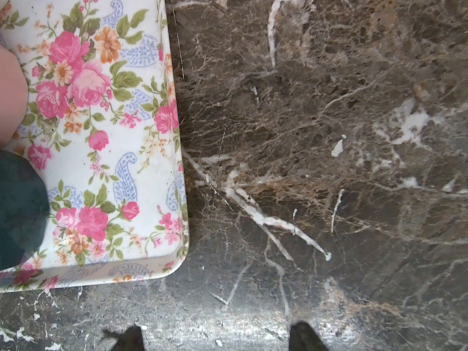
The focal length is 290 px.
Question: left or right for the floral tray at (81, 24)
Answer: Left.

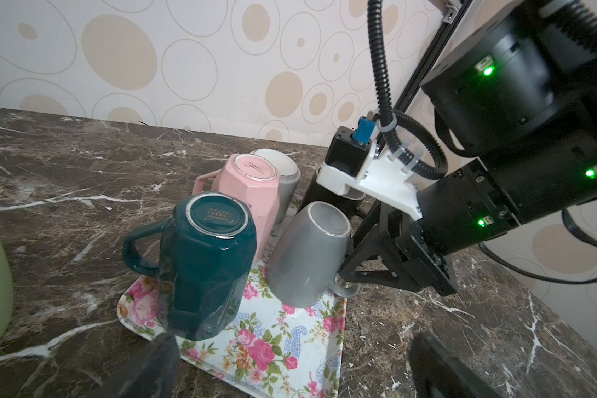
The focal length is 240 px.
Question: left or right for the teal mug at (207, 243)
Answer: Left.

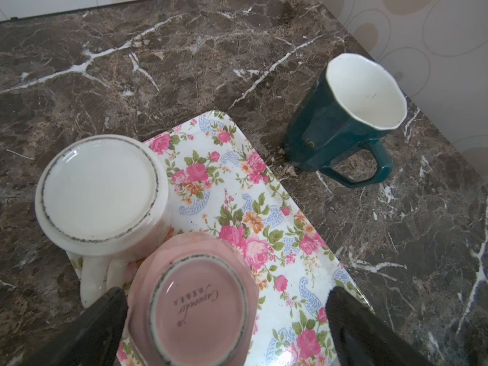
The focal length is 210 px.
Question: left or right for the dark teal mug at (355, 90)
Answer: Right.

